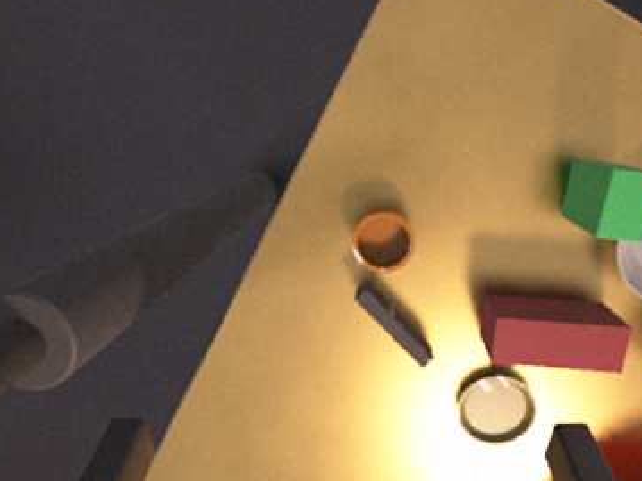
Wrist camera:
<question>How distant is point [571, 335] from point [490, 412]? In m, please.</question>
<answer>0.111</answer>
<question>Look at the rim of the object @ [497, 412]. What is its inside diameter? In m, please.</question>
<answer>0.060</answer>
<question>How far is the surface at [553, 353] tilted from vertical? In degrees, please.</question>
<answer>90</answer>
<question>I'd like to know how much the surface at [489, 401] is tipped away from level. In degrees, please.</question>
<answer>0</answer>
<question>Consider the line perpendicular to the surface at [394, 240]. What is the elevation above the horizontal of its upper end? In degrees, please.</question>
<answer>90</answer>
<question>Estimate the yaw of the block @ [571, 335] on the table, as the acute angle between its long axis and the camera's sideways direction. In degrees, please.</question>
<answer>2</answer>
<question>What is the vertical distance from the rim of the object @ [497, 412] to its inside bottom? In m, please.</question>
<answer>0.008</answer>
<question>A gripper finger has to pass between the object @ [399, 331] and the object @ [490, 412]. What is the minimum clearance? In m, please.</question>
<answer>0.044</answer>
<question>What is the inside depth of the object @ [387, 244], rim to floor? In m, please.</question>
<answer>0.016</answer>
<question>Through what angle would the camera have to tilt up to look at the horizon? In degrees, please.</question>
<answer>74</answer>
